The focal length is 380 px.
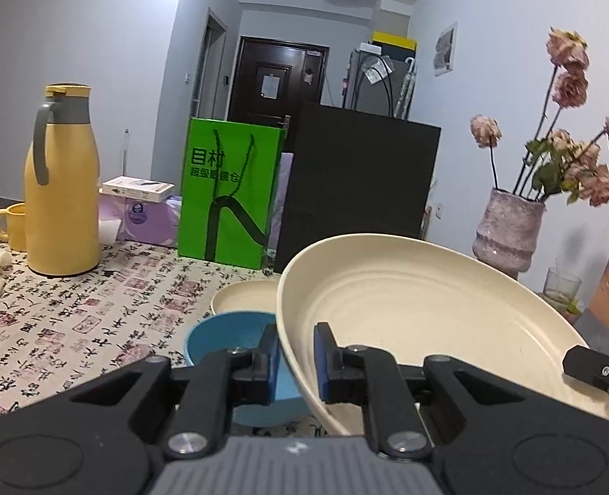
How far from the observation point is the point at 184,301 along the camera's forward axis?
58.1 cm

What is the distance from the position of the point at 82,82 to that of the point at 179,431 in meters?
3.52

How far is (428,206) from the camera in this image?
2343 mm

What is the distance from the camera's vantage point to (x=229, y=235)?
74.2cm

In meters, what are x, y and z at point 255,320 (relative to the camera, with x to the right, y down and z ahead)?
(-0.058, 0.087, 0.438)

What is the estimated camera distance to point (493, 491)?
43mm

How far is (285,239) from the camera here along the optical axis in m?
0.74

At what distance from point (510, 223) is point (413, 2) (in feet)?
12.28

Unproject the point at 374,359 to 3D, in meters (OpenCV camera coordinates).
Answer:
(0.020, 0.032, 0.103)

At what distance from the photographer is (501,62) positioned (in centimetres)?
147.1

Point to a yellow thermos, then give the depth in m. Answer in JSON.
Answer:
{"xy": [59, 181], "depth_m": 0.506}

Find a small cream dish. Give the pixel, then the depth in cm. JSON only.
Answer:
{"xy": [242, 297], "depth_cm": 61.5}

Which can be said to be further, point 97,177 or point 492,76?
point 492,76

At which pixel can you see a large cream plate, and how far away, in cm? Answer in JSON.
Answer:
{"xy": [416, 309], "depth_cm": 23.2}

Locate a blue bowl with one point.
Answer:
[224,344]

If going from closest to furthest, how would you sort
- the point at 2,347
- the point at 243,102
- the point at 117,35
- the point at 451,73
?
the point at 2,347 < the point at 451,73 < the point at 117,35 < the point at 243,102

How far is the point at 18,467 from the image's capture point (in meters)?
0.04

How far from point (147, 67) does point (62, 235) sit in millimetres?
2693

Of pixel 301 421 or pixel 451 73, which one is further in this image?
pixel 451 73

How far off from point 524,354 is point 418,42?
11.675 feet

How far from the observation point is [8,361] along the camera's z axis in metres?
0.33
